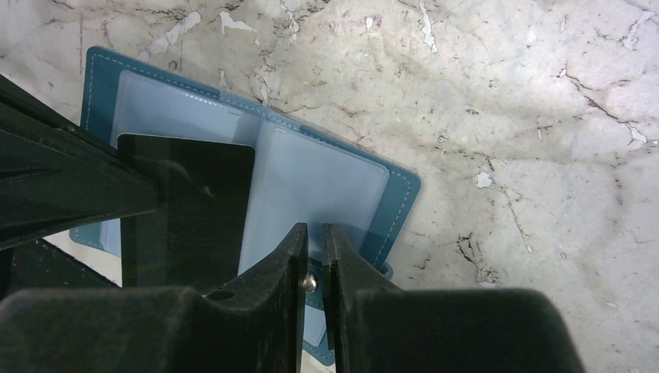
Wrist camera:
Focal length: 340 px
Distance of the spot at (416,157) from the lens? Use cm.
Around 13.9 cm.
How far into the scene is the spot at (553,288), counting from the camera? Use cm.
13.2 cm.
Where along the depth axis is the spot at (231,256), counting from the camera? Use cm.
About 16.5 cm.
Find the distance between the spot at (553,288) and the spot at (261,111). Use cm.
Looks like 14.2 cm.
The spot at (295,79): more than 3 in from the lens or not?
Yes
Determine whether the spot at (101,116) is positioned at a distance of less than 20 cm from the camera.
Yes
